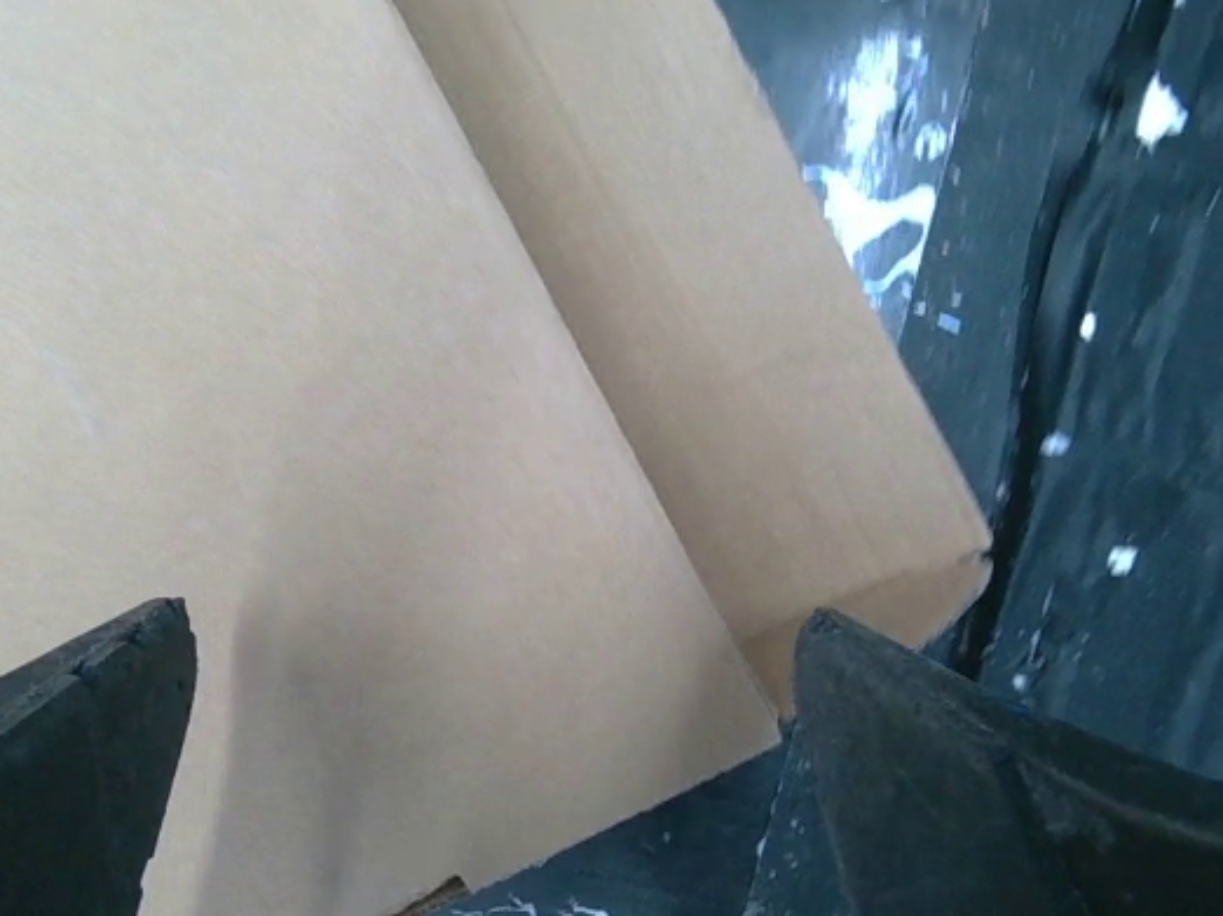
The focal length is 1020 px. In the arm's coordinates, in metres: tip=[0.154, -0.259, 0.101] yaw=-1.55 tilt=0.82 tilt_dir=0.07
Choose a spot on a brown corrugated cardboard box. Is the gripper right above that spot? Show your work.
Brown corrugated cardboard box: at (99, 289)
Going straight down, the gripper lands at: (498, 602)
Gap right in the image: about -0.066 m
Gap up in the image: about 0.052 m
Image right, in the arm's axes = (cos(yaw), sin(yaw)) = (cos(-1.55), sin(-1.55)) = (0.021, -1.000)
Image up, in the arm's axes = (-sin(yaw), cos(yaw)) = (1.000, 0.021)
Move = gap right * image right + gap up * image up = -0.066 * (0.021, -1.000) + 0.052 * (1.000, 0.021) = (0.051, 0.067) m
New position = tip + move = (0.154, -0.259) + (0.051, 0.067) = (0.205, -0.192) m
Distance to move = sqrt(0.051^2 + 0.067^2) = 0.084 m
Lined up (within 0.02 m)? 0.084 >= 0.02, so no
